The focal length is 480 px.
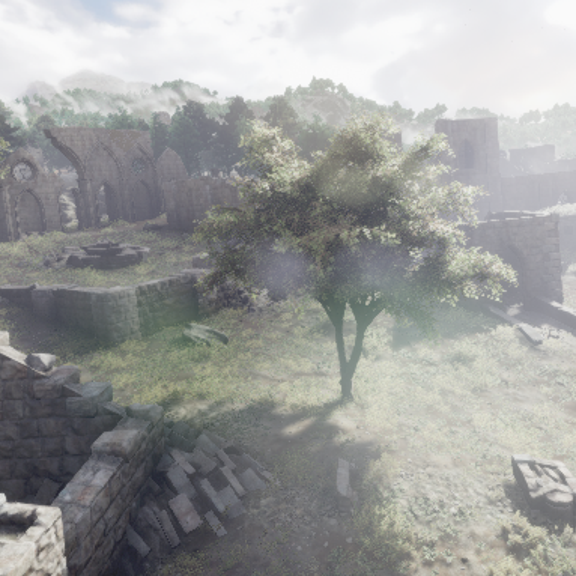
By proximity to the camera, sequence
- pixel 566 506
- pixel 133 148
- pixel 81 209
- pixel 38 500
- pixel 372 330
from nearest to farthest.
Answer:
pixel 566 506 < pixel 38 500 < pixel 372 330 < pixel 81 209 < pixel 133 148

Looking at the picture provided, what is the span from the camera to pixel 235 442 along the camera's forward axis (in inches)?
571

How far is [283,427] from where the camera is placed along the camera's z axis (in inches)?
622

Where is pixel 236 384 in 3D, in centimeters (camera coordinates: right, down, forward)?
(-172, 341, 1900)

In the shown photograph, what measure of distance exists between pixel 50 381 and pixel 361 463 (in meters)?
8.09

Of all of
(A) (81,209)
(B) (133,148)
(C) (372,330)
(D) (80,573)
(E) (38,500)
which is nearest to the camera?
(D) (80,573)

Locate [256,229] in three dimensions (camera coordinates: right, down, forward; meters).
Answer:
(-0.84, -1.79, 14.29)

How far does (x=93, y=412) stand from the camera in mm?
12660

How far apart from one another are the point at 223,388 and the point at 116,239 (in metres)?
29.6

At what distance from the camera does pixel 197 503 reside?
12.7 metres

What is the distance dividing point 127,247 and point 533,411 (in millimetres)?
30477

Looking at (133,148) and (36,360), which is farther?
(133,148)

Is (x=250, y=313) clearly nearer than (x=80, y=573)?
No

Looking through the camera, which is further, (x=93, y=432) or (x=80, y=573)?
(x=93, y=432)

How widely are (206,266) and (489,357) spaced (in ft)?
64.9

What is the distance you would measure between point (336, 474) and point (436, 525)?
284cm

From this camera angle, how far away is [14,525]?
861 centimetres

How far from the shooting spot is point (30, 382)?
42.0 feet

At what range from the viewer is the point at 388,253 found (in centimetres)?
1425

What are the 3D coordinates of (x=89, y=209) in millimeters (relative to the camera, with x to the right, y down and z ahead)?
(-18899, -8020, 49799)

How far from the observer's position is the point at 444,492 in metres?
12.5

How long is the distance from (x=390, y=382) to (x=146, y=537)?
971 cm

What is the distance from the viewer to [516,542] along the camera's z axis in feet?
35.5
